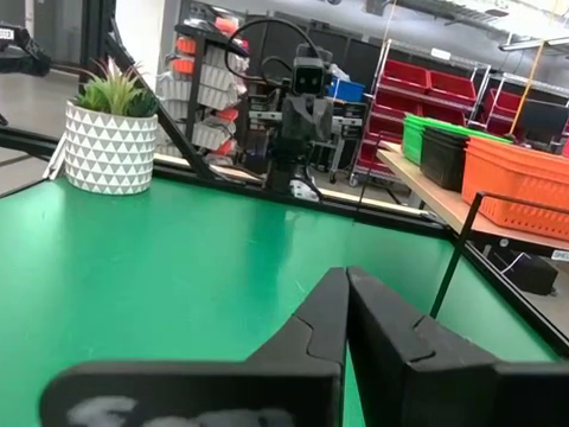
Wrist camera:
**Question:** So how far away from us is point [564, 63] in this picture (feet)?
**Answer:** 16.1

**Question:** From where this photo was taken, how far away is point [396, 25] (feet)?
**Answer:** 16.4

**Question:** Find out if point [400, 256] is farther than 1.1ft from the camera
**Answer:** yep

